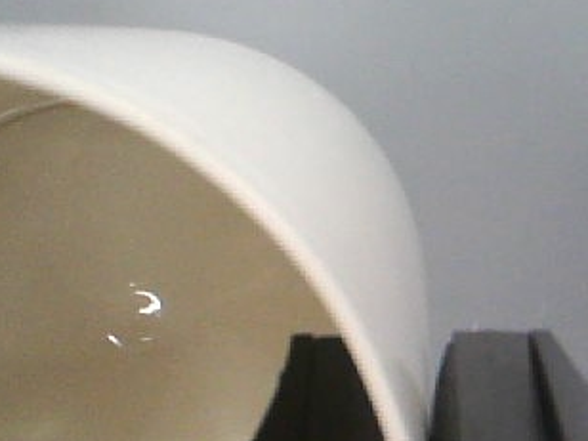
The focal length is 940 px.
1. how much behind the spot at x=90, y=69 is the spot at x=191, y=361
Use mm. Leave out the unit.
80
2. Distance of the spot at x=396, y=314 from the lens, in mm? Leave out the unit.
109
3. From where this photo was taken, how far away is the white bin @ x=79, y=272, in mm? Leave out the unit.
181
